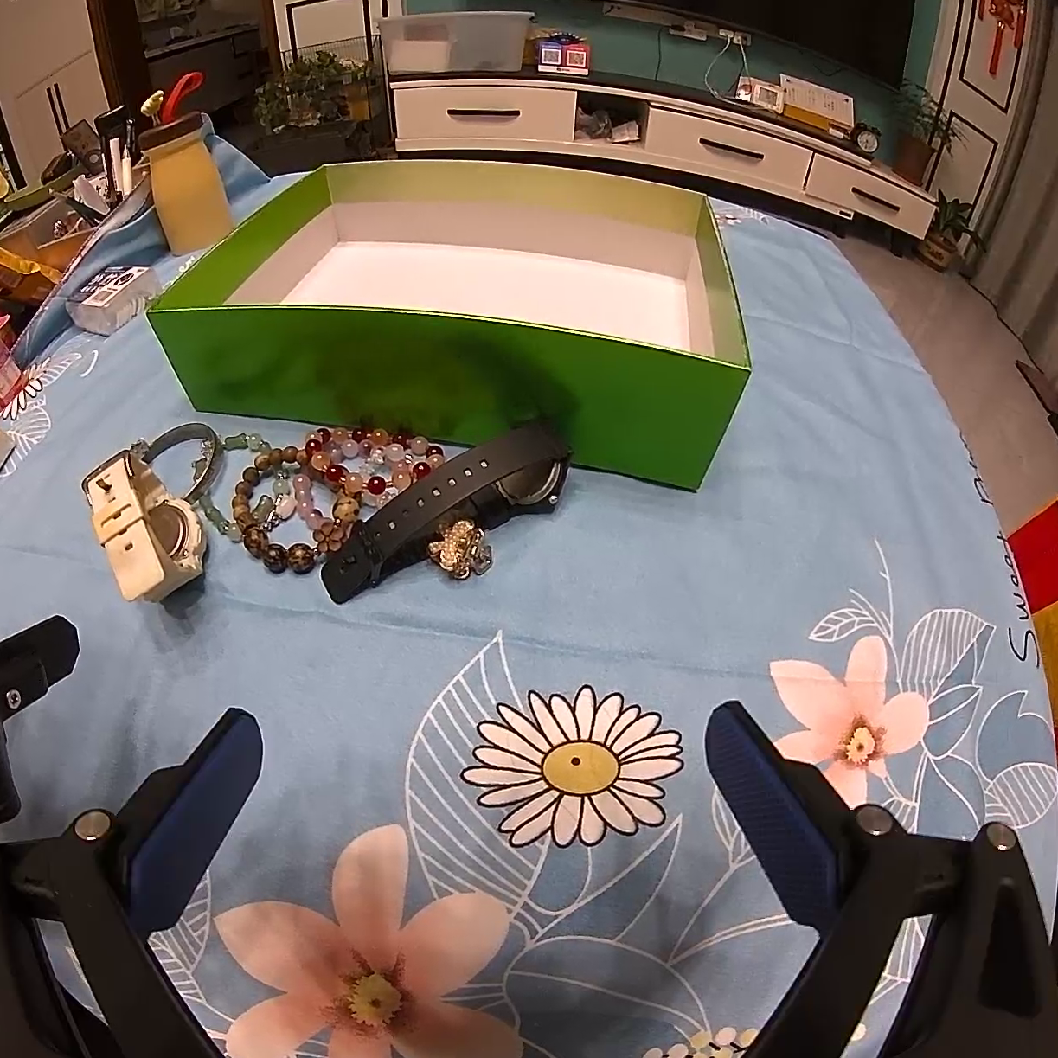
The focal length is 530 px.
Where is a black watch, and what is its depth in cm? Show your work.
Pixel: (459, 505)
Edges: (323, 562), (569, 452)
Apparent size = sqrt((569 - 323)^2 + (562 - 452)^2) = 269 px
Actual size: about 10.7 cm
Distance = focal length * actual size / apparent size = 530 * 10.7 / 269 = 21.1 cm
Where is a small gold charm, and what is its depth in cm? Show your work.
Pixel: (462, 548)
Edges: (440, 530), (485, 571)
Apparent size = sqrt((485 - 440)^2 + (571 - 530)^2) = 61 px
Actual size: about 2.4 cm
Distance = focal length * actual size / apparent size = 530 * 2.4 / 61 = 20.9 cm
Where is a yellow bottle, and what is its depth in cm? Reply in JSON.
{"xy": [188, 189], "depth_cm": 33.9}
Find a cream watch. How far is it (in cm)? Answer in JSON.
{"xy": [145, 534], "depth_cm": 16.2}
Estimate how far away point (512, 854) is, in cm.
15.6
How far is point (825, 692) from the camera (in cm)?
18.1
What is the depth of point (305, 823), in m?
0.160
